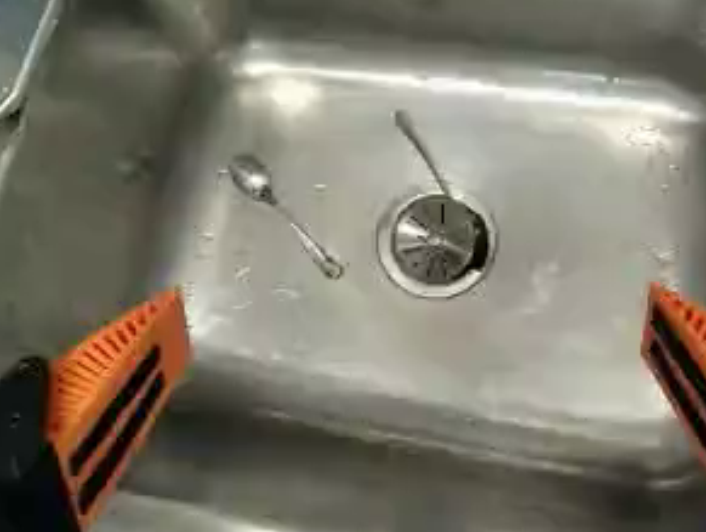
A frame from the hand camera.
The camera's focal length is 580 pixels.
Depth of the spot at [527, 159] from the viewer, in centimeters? 54.2 centimeters
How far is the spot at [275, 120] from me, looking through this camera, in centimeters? 58.7 centimeters
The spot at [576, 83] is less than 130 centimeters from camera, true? yes
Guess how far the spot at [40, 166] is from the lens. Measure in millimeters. 424 millimeters
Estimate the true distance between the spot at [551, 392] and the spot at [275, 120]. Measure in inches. 14.5 inches
